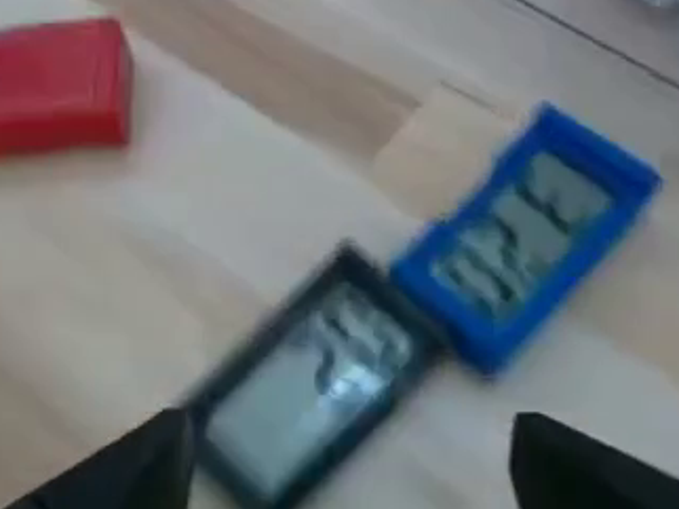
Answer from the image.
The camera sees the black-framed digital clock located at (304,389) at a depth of 15.8 centimeters.
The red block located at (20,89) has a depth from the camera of 19.3 centimeters.
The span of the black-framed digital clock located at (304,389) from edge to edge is 3.5 centimeters.
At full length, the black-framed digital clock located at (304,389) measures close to 6.0 centimeters.
